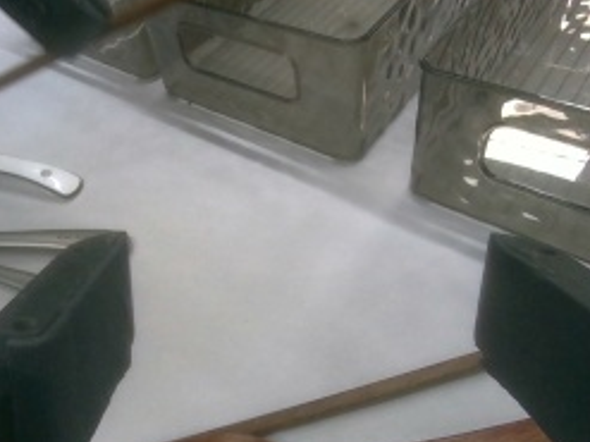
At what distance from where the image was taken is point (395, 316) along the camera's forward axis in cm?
23.1

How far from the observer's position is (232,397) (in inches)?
8.34

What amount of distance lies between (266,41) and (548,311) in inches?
8.38

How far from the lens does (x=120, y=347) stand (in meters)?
0.089

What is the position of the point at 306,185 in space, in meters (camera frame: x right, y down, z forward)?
(0.006, -0.020, 0.288)

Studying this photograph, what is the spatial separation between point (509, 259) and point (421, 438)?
129mm

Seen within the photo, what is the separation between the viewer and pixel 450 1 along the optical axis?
0.312 meters

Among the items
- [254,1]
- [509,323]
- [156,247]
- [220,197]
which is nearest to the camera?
[509,323]

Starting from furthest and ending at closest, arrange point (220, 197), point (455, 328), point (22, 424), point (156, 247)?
point (220, 197)
point (156, 247)
point (455, 328)
point (22, 424)

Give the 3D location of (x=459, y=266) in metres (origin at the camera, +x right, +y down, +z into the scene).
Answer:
(0.076, 0.021, 0.246)

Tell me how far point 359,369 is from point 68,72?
12.21 inches

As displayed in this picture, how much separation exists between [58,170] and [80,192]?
0.065 feet

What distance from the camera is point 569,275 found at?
8.6 cm

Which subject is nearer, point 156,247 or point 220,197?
point 156,247

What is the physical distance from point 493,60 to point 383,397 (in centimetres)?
21.3

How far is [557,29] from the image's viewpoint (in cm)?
36.2

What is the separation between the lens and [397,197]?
0.277 metres

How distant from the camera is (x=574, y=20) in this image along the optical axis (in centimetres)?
36.7

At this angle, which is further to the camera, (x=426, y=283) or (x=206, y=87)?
(x=206, y=87)

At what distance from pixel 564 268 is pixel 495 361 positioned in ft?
0.075

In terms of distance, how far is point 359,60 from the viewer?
245 mm

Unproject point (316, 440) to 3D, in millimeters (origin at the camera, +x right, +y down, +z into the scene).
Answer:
(8, 84, 199)
